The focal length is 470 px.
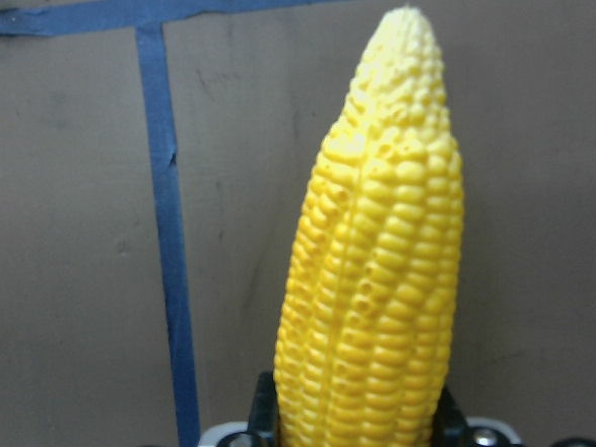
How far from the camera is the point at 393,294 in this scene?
0.105m

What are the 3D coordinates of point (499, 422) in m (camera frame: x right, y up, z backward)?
(0.068, -0.067, -0.156)

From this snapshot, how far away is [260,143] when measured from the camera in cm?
15.9

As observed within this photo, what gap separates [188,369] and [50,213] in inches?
3.14

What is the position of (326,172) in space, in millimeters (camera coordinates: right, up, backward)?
(7, 12, -109)

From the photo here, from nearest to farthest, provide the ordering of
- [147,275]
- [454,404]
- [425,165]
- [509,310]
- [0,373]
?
[425,165] < [454,404] < [509,310] < [147,275] < [0,373]

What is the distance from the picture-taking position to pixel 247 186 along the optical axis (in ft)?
0.533

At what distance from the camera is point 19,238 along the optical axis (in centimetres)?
18.8

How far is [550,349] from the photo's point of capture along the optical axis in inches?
5.82

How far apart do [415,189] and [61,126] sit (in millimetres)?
138

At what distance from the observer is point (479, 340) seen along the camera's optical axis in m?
0.153

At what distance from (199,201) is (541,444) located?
14.3cm

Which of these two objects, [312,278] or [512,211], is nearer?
[312,278]

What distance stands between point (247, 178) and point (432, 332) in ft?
0.274

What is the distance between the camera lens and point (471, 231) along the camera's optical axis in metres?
0.147

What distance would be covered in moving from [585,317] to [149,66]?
0.165 meters

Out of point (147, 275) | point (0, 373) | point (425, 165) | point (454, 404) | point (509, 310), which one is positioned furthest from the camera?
point (0, 373)

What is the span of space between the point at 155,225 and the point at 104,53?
0.063 m

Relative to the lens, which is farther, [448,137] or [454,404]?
[454,404]

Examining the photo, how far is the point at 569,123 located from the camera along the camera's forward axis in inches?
5.34

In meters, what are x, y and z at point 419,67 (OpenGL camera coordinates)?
(0.028, 0.035, -0.106)

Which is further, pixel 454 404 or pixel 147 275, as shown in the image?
pixel 147 275

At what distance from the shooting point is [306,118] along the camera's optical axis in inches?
6.05
